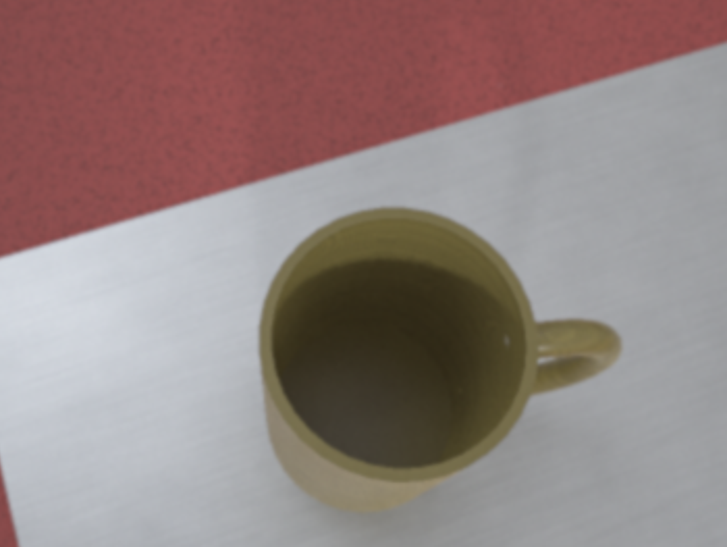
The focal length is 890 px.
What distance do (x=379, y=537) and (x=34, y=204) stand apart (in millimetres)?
174

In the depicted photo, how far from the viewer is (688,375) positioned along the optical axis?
32.9 centimetres

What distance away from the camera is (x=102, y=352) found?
31.3 cm

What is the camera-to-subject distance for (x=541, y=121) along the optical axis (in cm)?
35.8

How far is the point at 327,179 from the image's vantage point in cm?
34.1

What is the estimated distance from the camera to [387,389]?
31.3 cm

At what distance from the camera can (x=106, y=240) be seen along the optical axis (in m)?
0.326

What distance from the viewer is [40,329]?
1.028 ft

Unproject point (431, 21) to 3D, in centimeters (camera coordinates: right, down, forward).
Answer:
(2.8, -10.5, 36.9)

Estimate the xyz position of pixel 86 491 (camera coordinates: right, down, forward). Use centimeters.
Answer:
(-9.3, 7.3, 29.8)

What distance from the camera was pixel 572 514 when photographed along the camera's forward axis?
0.309m

